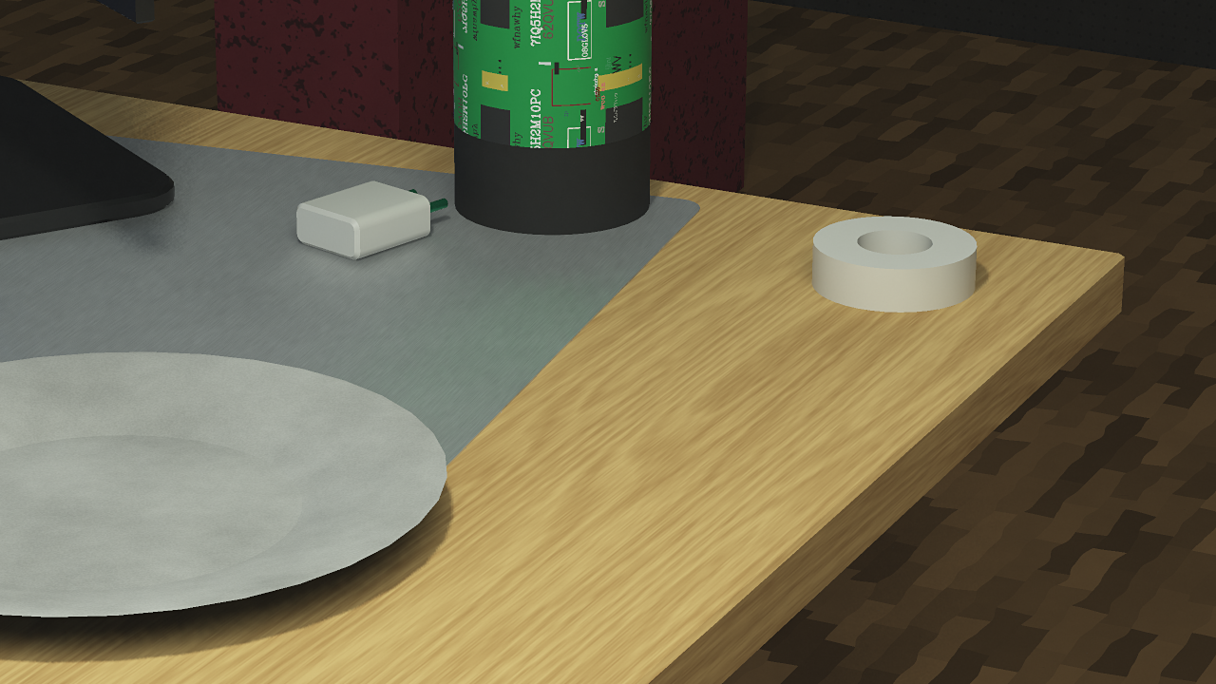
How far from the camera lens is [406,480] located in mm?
1316

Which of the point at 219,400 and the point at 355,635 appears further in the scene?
the point at 219,400

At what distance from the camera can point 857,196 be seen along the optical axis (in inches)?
150.72

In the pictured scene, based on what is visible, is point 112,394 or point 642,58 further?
point 642,58

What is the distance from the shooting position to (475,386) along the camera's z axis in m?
1.445

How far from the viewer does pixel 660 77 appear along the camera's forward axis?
3.608 meters

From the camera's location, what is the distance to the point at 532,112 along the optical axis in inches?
62.96

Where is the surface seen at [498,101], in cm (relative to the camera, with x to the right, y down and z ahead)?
(-4.8, -10.5, 160.4)

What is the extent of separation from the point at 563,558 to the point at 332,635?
3.96 inches

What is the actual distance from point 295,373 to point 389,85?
68.45 inches

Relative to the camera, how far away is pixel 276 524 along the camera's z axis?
130.5cm

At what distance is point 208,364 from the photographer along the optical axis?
1.418m

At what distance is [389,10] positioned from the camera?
310.6cm

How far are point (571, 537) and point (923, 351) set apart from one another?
0.779 feet

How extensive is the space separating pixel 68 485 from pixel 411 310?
231 millimetres

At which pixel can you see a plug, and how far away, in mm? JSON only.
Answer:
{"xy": [365, 219], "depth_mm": 1581}

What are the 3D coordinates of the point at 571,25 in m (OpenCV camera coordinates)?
(-0.016, -0.137, 1.586)

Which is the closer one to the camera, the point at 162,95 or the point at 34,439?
the point at 34,439
